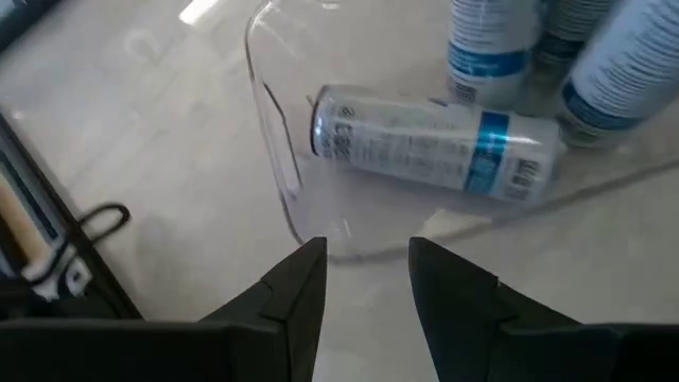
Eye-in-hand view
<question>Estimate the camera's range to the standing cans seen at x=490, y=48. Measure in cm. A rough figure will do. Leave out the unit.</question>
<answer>20</answer>
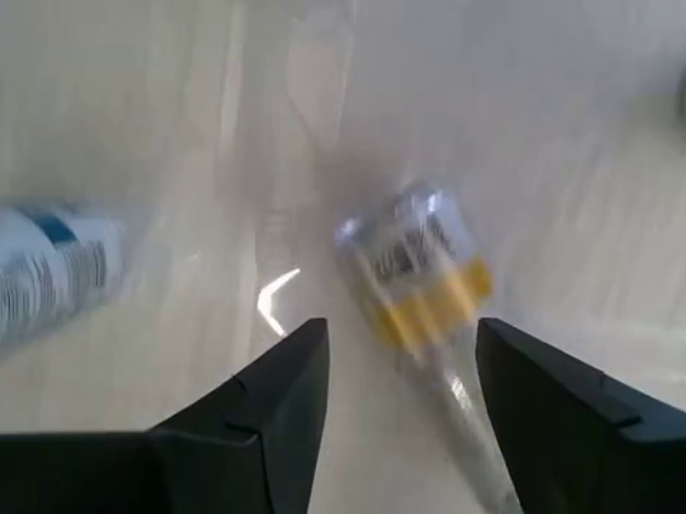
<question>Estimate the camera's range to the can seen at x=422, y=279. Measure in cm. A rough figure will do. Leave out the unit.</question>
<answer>18</answer>
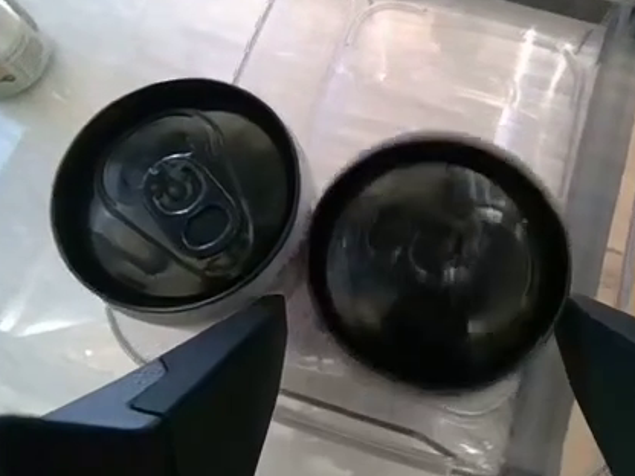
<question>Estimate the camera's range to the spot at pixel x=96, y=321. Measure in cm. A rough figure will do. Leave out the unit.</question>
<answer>28</answer>
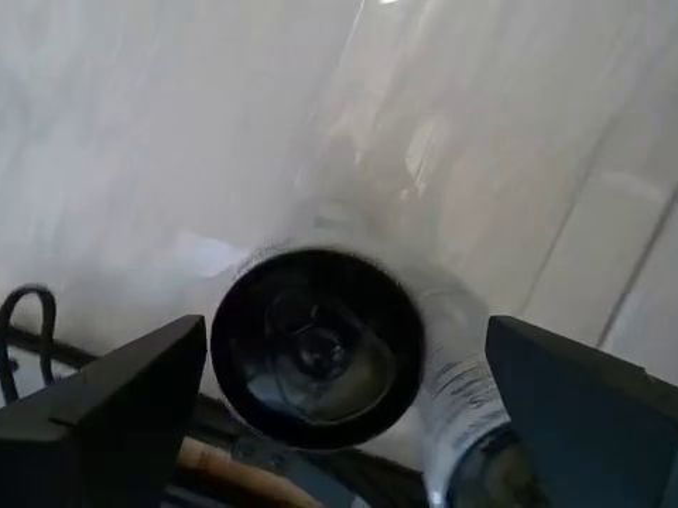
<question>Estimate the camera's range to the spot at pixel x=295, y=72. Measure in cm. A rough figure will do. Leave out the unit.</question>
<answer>24</answer>
